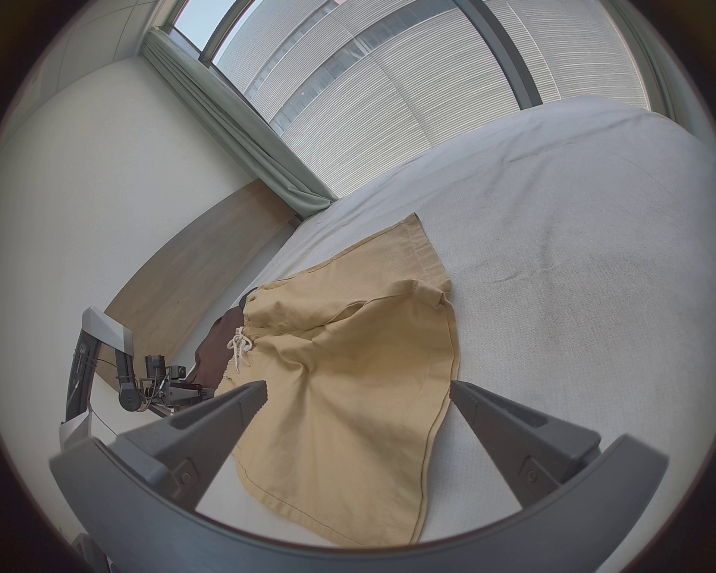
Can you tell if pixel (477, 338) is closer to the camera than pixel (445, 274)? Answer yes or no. yes
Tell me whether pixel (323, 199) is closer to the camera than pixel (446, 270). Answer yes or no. no
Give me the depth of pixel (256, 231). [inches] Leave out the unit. 43.9
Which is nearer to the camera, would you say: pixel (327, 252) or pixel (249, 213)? pixel (327, 252)
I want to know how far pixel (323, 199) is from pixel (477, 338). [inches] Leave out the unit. 50.0
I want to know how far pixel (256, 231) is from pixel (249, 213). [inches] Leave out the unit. 5.2
